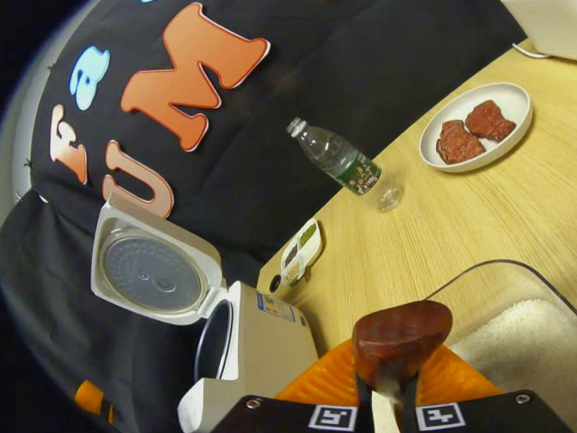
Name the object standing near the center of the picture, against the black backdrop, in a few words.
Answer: A clear bottle with a green label
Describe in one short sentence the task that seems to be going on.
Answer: The gripper seems to be preparing rice with a rice cooker.
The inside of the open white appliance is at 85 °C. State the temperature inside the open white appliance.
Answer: 85 °C
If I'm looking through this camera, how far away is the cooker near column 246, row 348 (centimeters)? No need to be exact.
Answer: 28 cm
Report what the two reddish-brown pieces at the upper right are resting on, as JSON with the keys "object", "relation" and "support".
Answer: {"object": "two reddish-brown pieces", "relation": "on", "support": "white plate"}
